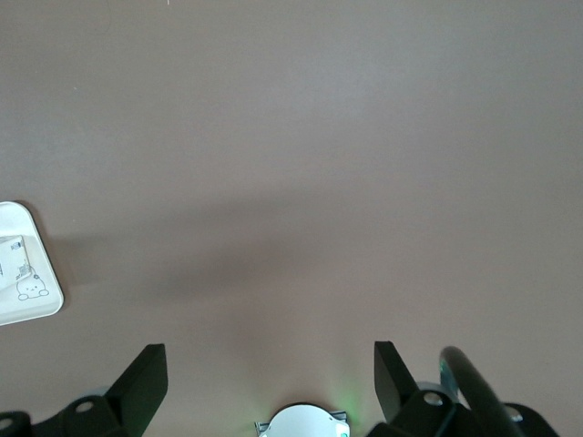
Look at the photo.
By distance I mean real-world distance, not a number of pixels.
Question: How far do you reckon the point at x=305, y=300 is from the point at x=215, y=122?
Answer: That's roughly 0.353 m.

Question: Can you tell if the point at x=215, y=122 is more than 1 m away from the camera? Yes or no?
Answer: No.

Question: Work out how far the point at x=361, y=330 is from the point at x=369, y=40.
Answer: Close to 0.506 m.

Question: Could you estimate how far the point at x=369, y=40 is from the camera?
Answer: That's 0.547 m.

Question: When you look at this picture and think about how far things are from the camera, which would you say is nearer, the point at x=150, y=319 or the point at x=230, y=105?
Answer: It looks like the point at x=230, y=105 is nearer.

